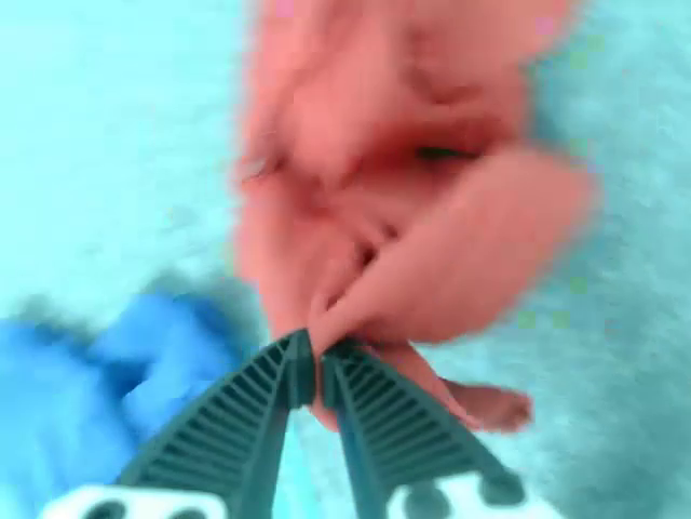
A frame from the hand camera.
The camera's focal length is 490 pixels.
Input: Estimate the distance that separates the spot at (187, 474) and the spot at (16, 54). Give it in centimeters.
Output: 28.6 cm.
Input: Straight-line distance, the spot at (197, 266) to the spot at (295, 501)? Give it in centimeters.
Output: 14.0 cm.
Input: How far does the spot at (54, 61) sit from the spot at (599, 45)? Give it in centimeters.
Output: 28.1 cm.
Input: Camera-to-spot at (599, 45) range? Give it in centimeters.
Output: 22.9 cm.
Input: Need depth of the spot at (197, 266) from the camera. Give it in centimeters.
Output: 27.5 cm.
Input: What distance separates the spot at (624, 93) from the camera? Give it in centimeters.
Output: 23.1 cm.
